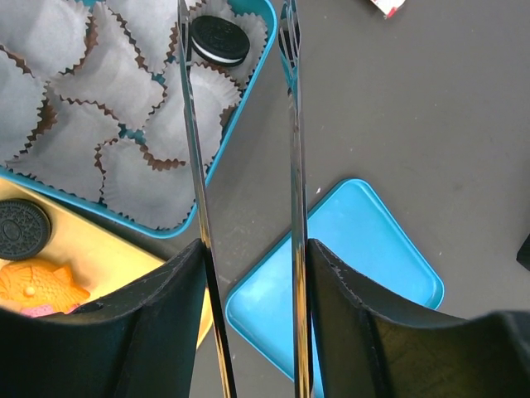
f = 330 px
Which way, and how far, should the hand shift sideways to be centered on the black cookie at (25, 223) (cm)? left 17.2 cm
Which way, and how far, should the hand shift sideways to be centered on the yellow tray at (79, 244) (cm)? left 14.5 cm
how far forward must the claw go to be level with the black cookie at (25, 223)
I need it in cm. 5.9 cm
